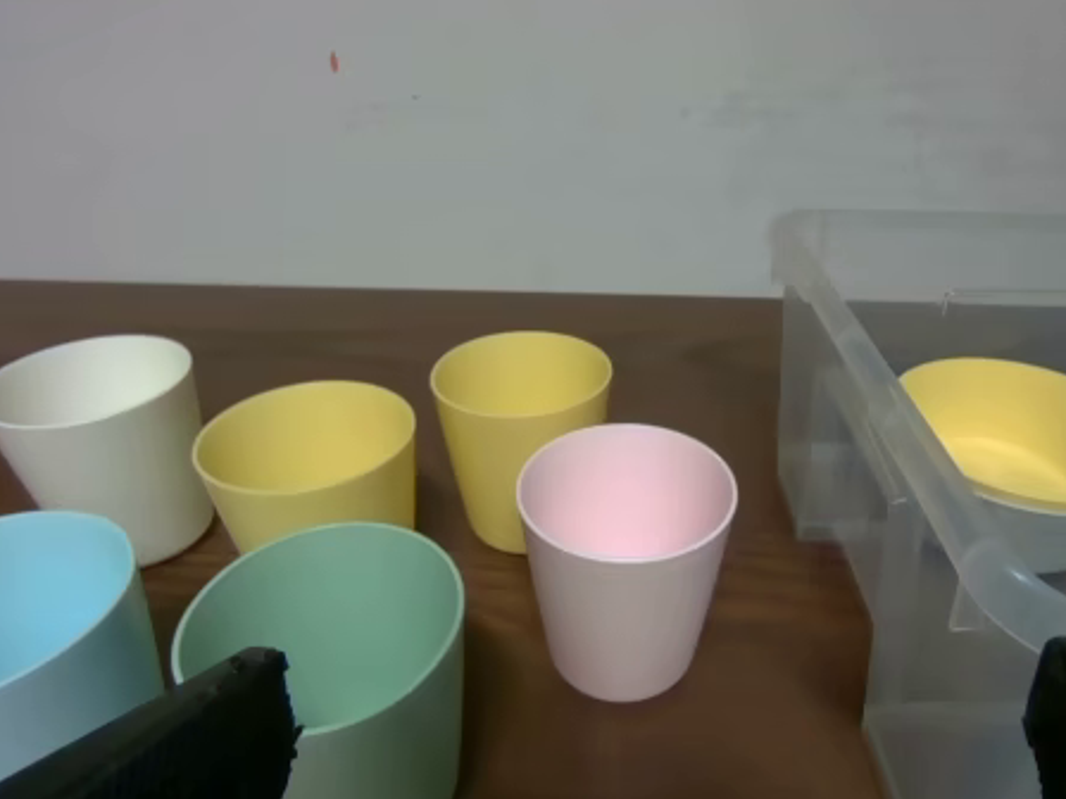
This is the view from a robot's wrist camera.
[request] The pink cup — how wide is it in reality?
[reply] 65 millimeters.
[request] How long is the pink cup, measured along its longest visible side?
[reply] 99 millimeters.
[request] How far apart, point to point, are the pink cup near (626,483) and the yellow bowl near (1055,448)?
[reply] 221 millimeters.
[request] Which has the lower depth value, the pink cup or the yellow bowl near (1055,448)?
[reply] The pink cup.
